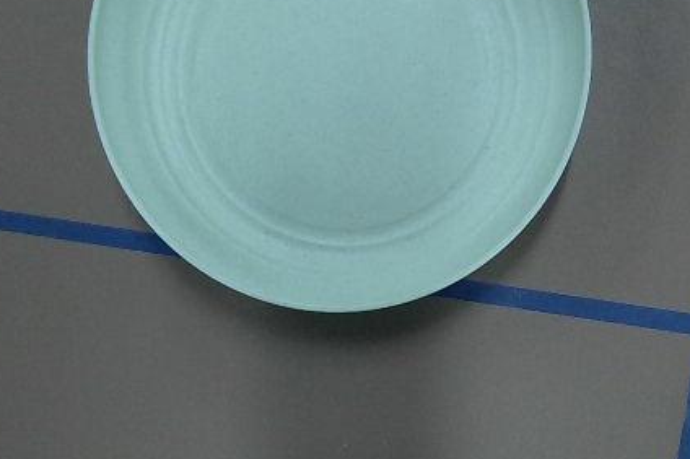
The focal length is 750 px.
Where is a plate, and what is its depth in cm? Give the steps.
Position in the image: (340, 106)
Opposite edges: (95, 117), (581, 117)
Apparent size = 581 - 95 = 486 px
True size ≈ 22.1 cm
Depth = focal length * true size / apparent size = 750 * 22.1 / 486 = 34.1 cm
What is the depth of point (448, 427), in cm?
37.4
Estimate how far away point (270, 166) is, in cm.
36.4
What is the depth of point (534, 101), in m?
0.351
